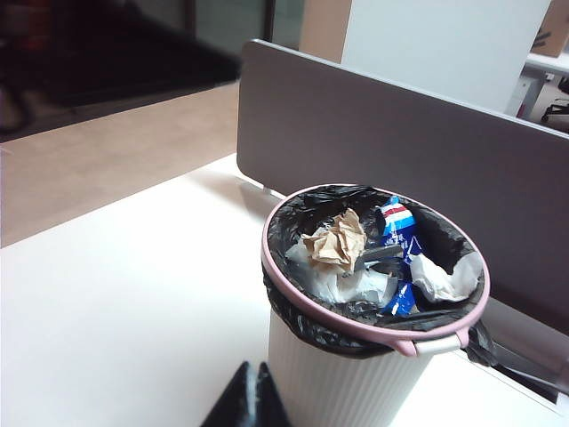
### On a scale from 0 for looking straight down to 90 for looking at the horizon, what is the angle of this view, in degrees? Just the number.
56

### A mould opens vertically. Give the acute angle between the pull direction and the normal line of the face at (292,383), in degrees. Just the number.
84

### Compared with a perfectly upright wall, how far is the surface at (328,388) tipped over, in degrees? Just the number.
7

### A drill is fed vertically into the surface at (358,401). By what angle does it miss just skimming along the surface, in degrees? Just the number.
6

